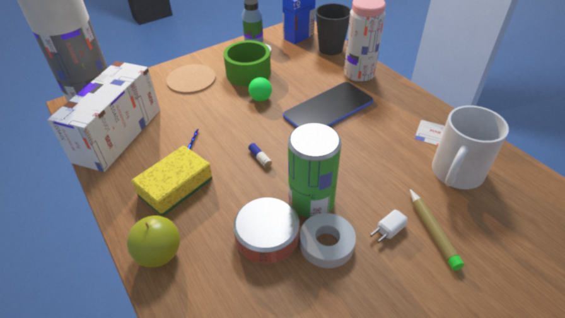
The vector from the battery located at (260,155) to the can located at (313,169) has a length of 16.3cm.
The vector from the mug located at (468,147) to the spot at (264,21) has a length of 251.1cm.
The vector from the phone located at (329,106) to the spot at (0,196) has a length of 167.7cm.
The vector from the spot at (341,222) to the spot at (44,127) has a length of 202.6cm.
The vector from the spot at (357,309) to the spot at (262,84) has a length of 41.7cm.
